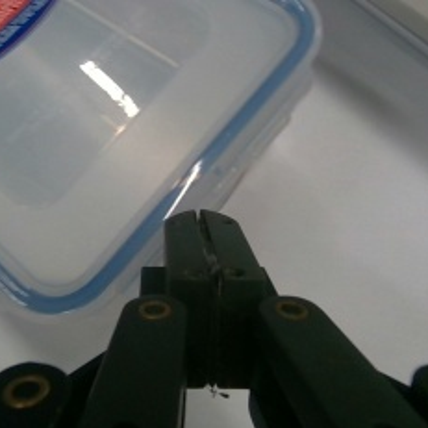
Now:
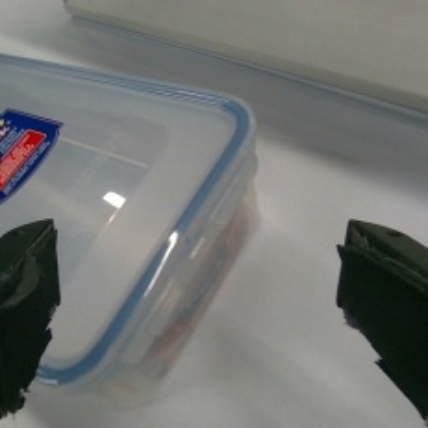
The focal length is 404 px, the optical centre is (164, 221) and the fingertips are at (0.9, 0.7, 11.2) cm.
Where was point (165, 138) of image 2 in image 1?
[204, 30]
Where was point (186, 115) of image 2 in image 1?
[236, 7]
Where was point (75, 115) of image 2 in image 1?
out of view
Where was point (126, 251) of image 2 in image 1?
[140, 168]
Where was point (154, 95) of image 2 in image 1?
out of view
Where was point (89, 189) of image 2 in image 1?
[99, 78]
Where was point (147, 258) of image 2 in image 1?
[164, 183]
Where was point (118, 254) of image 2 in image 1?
[129, 171]
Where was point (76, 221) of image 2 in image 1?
[79, 117]
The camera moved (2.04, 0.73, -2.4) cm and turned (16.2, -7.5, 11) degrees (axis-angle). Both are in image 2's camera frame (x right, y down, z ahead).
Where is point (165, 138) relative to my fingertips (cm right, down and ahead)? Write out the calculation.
In image 1: (204, 30)
Lens distortion: small
Without the rotation = (204, 30) rotated by (-16.2, 7.5, -11) degrees = (228, 145)
Parallax in x = 228 - 165 = 63 px
Pixels from centre = 228 - 164 = 64 px
Depth = (focal length * move right - pixels from centre * move ahead) / parallax = (404 * 2.04 - 64 * (-2.4)) / 63 = (824.16 - (-153.6)) / 63 = 977.76 / 63 = 15.5 cm
Right of the camera = (x - centre x) * depth / focal length = (165 - 164) * 15.5 / 404 = 0.0 cm
Down from the camera = (y - centre y) * depth / focal length = (138 - 221) * 15.5 / 404 = -3.2 cm
Offset = (right, down, depth) - fingertips = (0.0, -3.2, 15.5) - (0.9, 0.7, 11.2) = (-0.9, -3.9, 4.3) cm
Between the fingers? no
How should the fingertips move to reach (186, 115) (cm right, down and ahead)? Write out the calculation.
In image 1: (236, 7)
Lens distortion: small
Without the rotation = (236, 7) rotated by (-16.2, 7.5, -11) degrees = (253, 120)
Parallax in x = 253 - 186 = 67 px
Pixels from centre = 253 - 164 = 89 px
Depth = (focal length * move right - pixels from centre * move ahead) / parallax = (404 * 2.04 - 89 * (-2.4)) / 67 = (824.16 - (-213.6)) / 67 = 1037.76 / 67 = 15.5 cm
Right of the camera = (x - centre x) * depth / focal length = (186 - 164) * 15.5 / 404 = 0.8 cm
Down from the camera = (y - centre y) * depth / focal length = (115 - 221) * 15.5 / 404 = -4.1 cm
Offset = (right, down, depth) - fingertips = (0.8, -4.1, 15.5) - (0.9, 0.7, 11.2) = (-0.1, -4.8, 4.3) cm
Between the fingers? no
